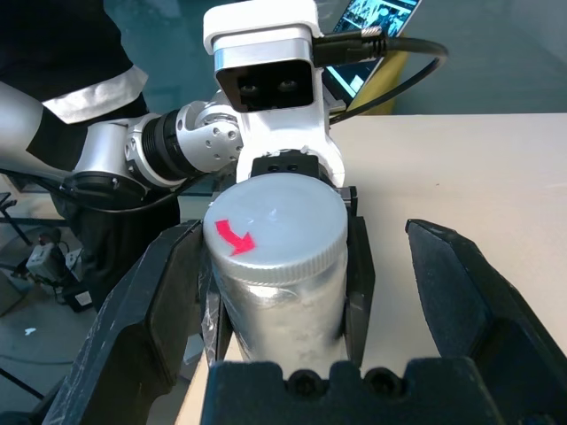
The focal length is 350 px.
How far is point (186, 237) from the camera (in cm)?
11.1
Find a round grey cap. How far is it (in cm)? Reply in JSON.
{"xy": [275, 229], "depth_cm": 12.4}
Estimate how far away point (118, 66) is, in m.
0.721
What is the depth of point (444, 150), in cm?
54.3
